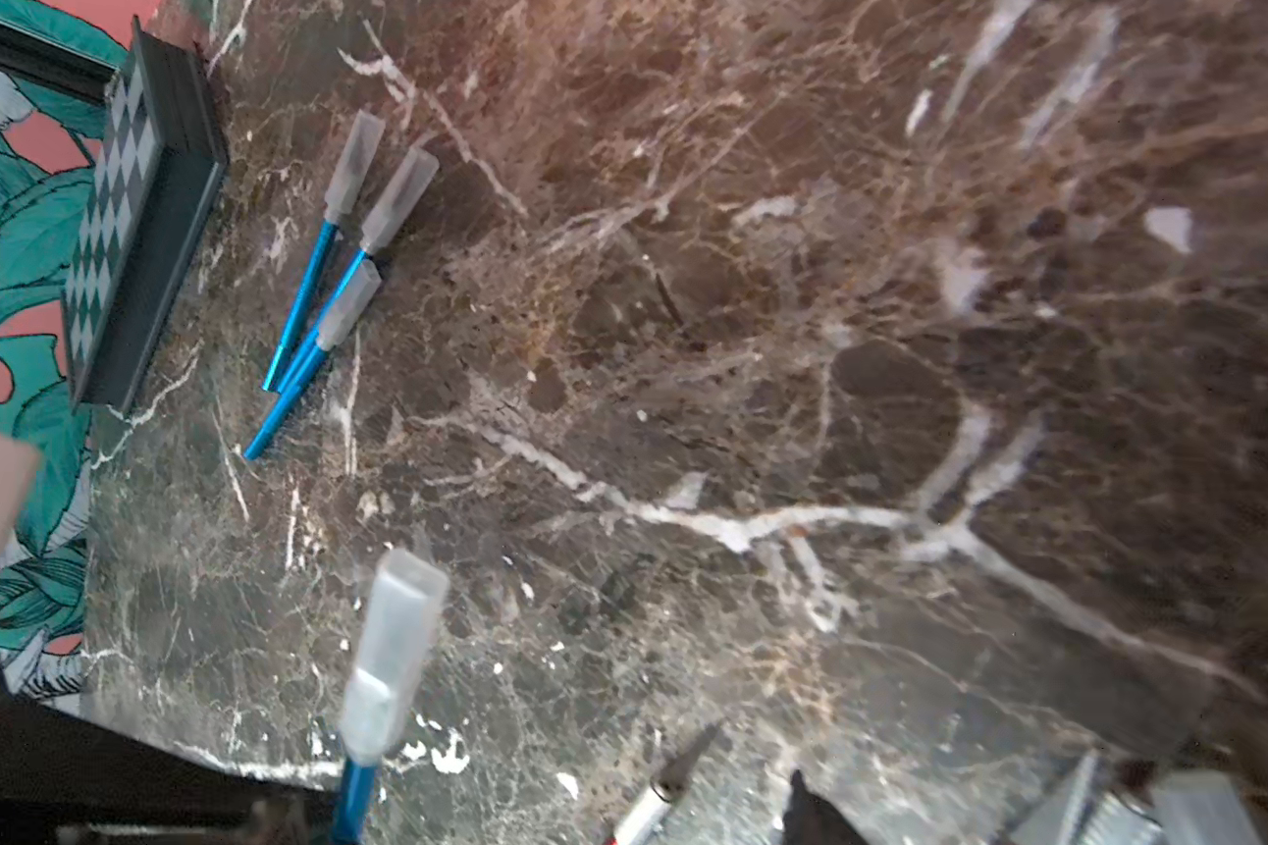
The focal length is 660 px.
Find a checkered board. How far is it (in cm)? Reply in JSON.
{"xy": [164, 155], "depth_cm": 39.7}
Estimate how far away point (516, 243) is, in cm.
22.6
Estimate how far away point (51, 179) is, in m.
0.66
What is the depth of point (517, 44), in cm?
22.9
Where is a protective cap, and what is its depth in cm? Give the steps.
Location: (405, 188)
Endpoints: (365, 251), (427, 153)
Span in pixels = sqrt((427 - 365)^2 + (251 - 153)^2) = 116 px
True span: about 4.6 cm
Distance = focal length * true span / span in pixels = 660 * 4.6 / 116 = 26.2 cm
